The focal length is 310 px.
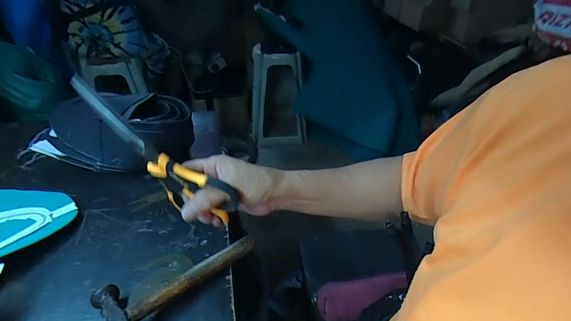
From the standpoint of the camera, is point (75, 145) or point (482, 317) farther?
point (75, 145)

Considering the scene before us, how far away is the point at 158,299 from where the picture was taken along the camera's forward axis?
345mm

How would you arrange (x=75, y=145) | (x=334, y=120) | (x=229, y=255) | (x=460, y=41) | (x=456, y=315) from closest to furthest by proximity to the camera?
(x=456, y=315), (x=229, y=255), (x=75, y=145), (x=460, y=41), (x=334, y=120)

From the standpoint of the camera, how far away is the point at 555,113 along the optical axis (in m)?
0.186

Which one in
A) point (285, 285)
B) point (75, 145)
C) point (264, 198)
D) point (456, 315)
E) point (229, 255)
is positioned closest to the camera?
point (456, 315)

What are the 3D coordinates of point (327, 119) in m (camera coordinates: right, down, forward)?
(0.245, -0.240, 1.800)

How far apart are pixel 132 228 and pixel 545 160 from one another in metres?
0.479

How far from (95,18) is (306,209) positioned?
67.14 inches

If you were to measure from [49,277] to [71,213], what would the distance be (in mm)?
103

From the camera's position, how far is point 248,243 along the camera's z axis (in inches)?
16.49

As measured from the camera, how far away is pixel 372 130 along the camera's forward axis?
1932 millimetres

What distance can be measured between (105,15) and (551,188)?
6.226ft

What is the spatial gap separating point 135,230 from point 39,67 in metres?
1.600

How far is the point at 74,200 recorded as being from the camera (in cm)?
49.3

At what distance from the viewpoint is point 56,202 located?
1.582 feet

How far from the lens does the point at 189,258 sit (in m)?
0.422

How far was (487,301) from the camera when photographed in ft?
0.623

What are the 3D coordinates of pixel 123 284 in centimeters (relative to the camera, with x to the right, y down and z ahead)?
(-20.0, 15.3, 38.7)

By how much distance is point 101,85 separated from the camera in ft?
5.140

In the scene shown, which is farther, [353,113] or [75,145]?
[353,113]

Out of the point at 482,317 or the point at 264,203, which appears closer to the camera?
the point at 482,317

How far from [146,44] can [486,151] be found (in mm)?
1769

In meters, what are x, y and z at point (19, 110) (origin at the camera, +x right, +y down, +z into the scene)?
(-1.292, -0.242, 1.520)
